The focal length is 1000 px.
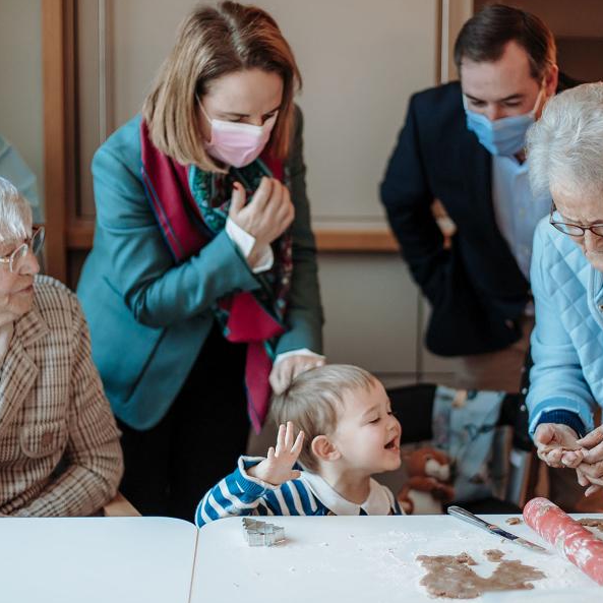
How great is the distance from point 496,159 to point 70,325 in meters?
1.13

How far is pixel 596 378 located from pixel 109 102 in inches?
67.1

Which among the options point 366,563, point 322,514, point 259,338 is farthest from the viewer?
point 259,338

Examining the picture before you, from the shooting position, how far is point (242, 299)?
220 cm

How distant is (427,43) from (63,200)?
1163mm

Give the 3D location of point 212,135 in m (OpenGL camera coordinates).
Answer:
(-0.18, 0.34, -2.06)

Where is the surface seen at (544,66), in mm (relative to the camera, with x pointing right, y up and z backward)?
(549, 530, -2233)

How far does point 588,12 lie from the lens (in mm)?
3284

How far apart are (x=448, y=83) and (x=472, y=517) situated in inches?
54.5

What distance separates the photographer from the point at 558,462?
64.1 inches

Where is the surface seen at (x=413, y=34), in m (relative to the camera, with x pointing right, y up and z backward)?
(0.33, 0.79, -2.93)

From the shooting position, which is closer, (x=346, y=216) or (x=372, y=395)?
(x=372, y=395)

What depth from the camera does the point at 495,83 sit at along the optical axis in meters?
2.21

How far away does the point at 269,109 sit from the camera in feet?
6.69

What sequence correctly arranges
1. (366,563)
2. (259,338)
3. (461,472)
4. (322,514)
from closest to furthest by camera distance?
(366,563) < (322,514) < (259,338) < (461,472)

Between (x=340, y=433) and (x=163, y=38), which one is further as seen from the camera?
(x=163, y=38)

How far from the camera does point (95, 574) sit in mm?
1344

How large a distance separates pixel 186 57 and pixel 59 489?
89cm

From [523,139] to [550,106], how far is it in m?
0.64

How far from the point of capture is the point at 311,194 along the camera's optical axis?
3.03m

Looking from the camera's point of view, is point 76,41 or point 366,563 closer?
point 366,563

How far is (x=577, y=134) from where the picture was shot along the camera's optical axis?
157 cm

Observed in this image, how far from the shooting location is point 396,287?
3.07 m
